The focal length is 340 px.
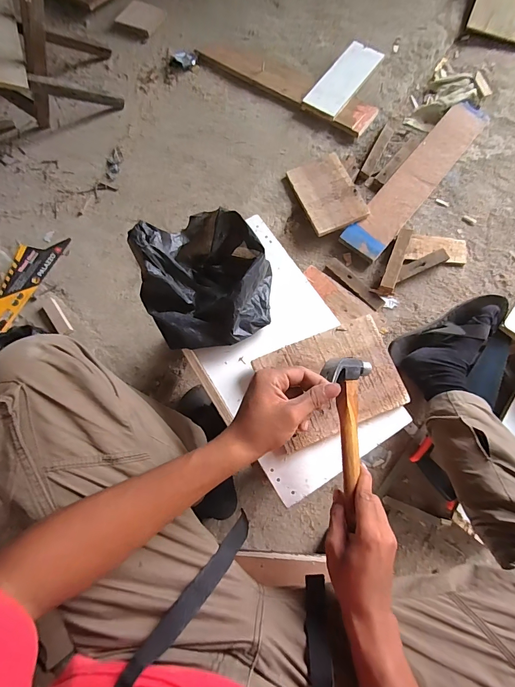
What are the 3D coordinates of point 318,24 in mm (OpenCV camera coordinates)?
(183, -963, 1018)

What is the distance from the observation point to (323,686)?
0.337 metres

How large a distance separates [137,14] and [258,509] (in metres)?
1.480

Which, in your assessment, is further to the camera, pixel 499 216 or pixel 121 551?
pixel 499 216

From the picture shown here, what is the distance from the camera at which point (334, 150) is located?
904mm

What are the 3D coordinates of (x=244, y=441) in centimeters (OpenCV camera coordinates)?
(-1.3, 10.0, 34.4)

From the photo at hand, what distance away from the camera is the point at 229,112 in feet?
3.114

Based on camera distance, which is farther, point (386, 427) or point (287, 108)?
point (287, 108)

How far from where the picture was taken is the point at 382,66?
961 mm

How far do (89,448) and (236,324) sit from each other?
244 millimetres

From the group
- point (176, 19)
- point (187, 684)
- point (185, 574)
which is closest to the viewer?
point (187, 684)

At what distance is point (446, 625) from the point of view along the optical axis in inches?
14.93

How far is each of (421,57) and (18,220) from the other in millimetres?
1217

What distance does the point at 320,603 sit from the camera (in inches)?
15.77

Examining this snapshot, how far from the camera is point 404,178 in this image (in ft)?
2.834

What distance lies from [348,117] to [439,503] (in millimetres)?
955

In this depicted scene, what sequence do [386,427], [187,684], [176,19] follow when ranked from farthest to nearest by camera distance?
[176,19], [386,427], [187,684]

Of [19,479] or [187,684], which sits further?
[19,479]

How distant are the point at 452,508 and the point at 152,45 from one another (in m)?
1.462

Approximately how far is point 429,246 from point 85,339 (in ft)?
2.810

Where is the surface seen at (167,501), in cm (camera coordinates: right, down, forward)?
(-8.8, 15.4, 32.9)

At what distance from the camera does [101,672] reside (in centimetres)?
34.3

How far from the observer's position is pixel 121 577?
36.5cm
